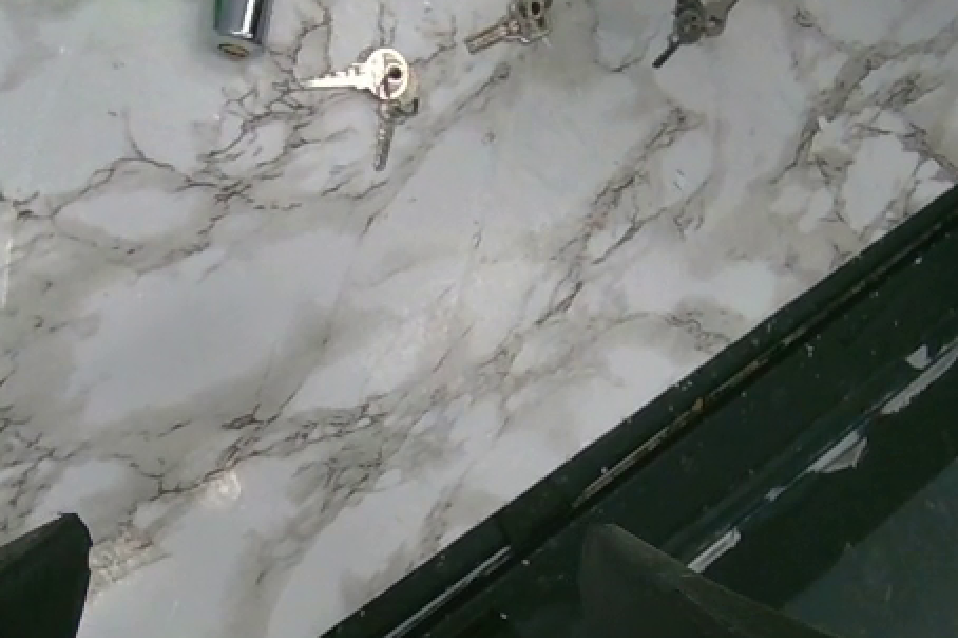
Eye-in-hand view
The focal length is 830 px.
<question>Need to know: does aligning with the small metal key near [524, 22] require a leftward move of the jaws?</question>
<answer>No.</answer>
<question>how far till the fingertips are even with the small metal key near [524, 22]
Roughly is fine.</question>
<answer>0.29 meters.</answer>
